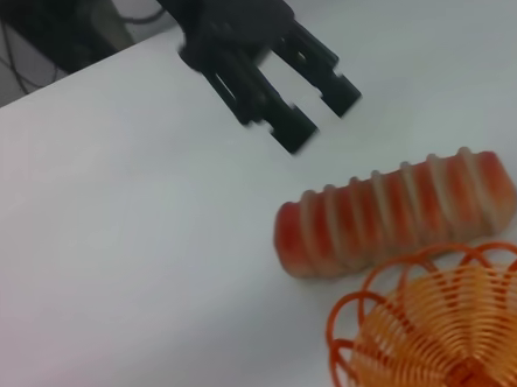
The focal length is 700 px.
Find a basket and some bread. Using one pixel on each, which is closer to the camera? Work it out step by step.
Basket: at (514, 361), depth ~ 38.2 cm
Bread: at (397, 211), depth ~ 46.3 cm
Comparison: 38.2 < 46.3
Answer: basket
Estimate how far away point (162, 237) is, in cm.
60.5
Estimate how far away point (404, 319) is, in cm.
41.7
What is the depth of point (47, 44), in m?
1.864
